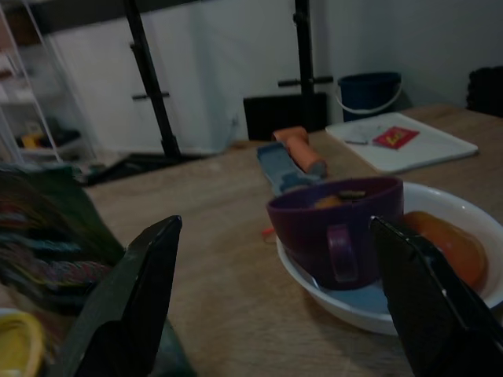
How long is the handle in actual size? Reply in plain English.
It's 3.3 cm long.

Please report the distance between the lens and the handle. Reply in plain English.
That's 17.3 cm.

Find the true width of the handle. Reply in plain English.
Probably around 1.3 cm.

